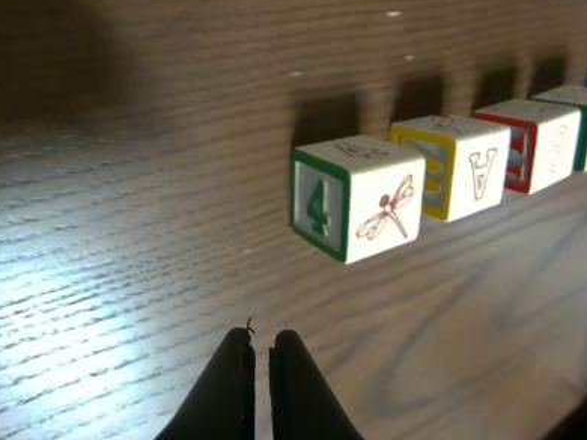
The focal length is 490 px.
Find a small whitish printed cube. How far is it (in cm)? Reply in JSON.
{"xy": [357, 174], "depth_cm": 13.6}
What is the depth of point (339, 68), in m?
0.160
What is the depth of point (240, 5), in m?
0.135
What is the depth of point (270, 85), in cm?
14.8
